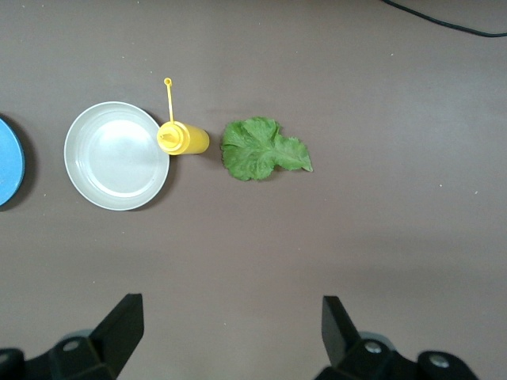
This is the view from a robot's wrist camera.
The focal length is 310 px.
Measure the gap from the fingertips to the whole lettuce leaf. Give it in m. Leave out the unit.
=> 0.415
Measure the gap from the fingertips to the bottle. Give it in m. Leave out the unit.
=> 0.311
